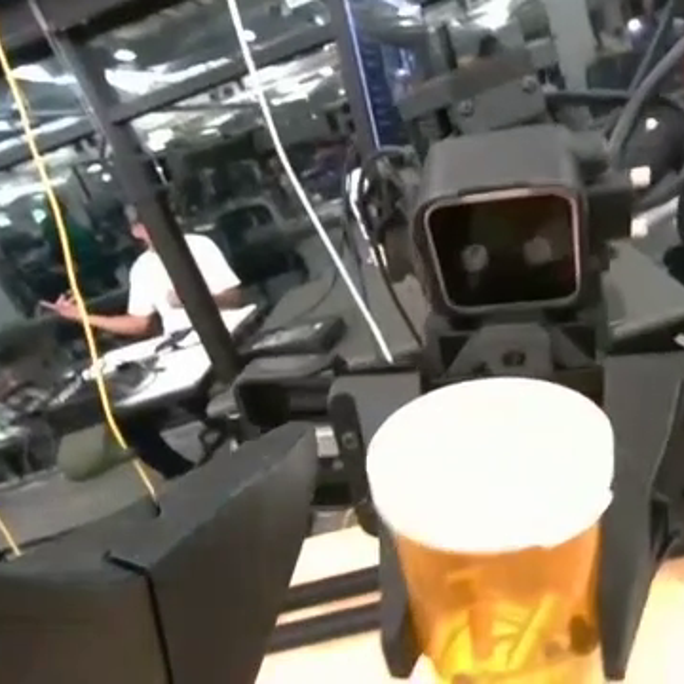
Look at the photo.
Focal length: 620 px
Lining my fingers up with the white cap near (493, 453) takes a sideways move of 0.1 cm to the right.
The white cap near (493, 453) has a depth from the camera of 11.3 cm.
